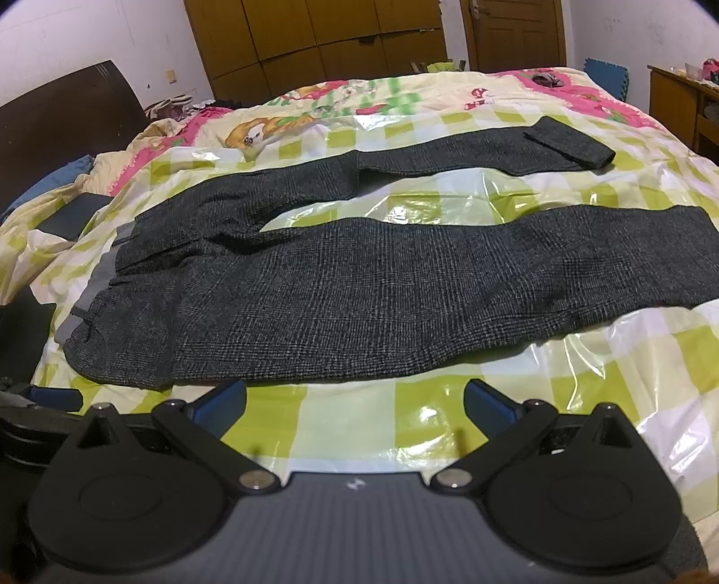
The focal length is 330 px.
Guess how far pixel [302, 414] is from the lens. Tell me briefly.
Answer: Pixel [302, 414] lies at roughly 17 centimeters from the camera.
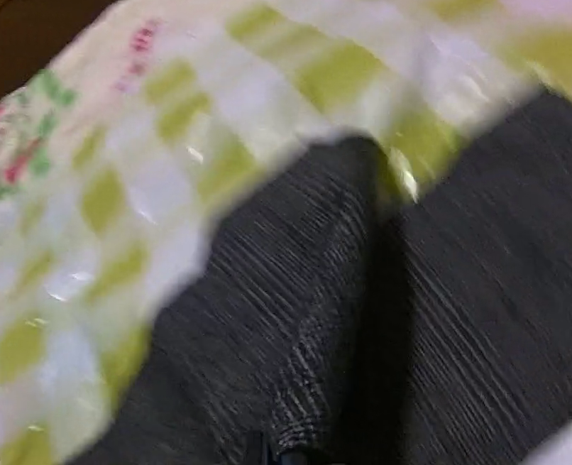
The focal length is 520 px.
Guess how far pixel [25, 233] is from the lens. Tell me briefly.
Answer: Pixel [25, 233] lies at roughly 52 centimeters from the camera.
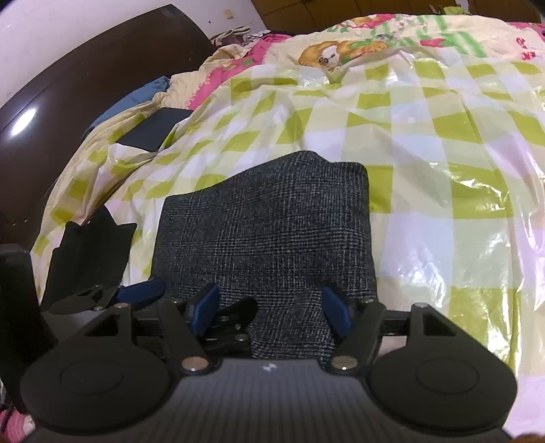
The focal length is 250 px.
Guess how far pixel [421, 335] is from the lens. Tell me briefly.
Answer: Pixel [421, 335] lies at roughly 6 centimeters from the camera.
